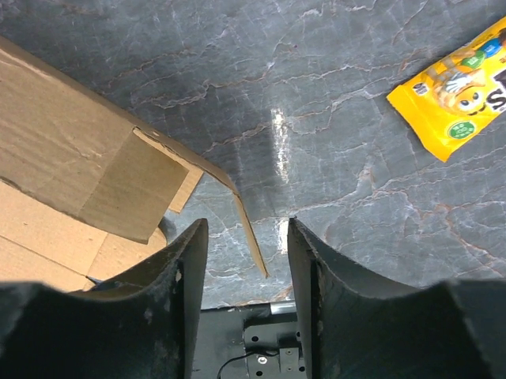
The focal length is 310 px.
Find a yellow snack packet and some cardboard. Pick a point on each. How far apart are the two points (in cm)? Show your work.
Yellow snack packet: pixel (455, 98), depth ≈ 20.8 cm
Cardboard: pixel (76, 153), depth ≈ 13.4 cm
Offset across the image ≈ 22.0 cm
Depth offset = 20.8 − 13.4 = 7.4 cm
Straight-line distance = √(offset across the image² + depth offset²) = √(22.0² + 7.4²) = 23.2 cm
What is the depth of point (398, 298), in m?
0.041
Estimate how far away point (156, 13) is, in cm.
20.4
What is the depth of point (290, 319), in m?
0.274
